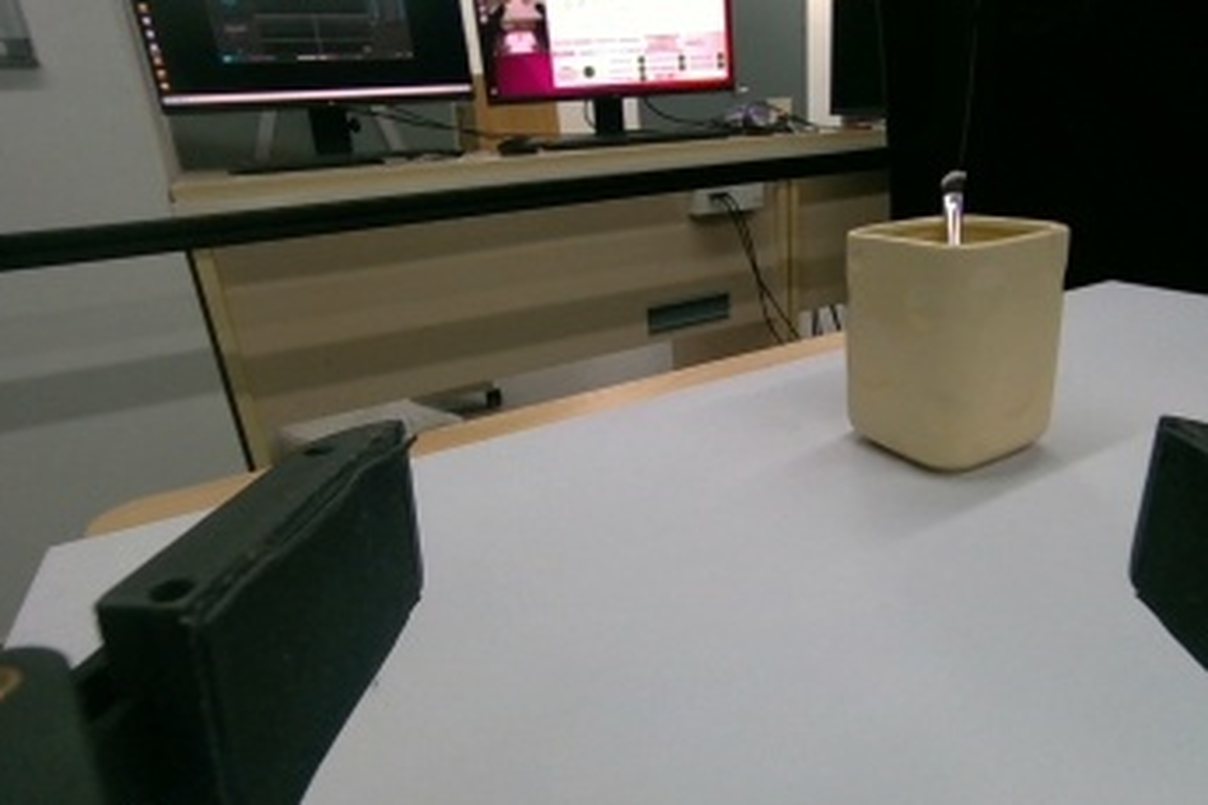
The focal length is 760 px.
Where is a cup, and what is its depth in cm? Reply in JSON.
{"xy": [954, 306], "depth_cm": 32.6}
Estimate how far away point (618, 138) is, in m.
1.74
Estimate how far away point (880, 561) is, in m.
0.29
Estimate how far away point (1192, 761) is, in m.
0.20
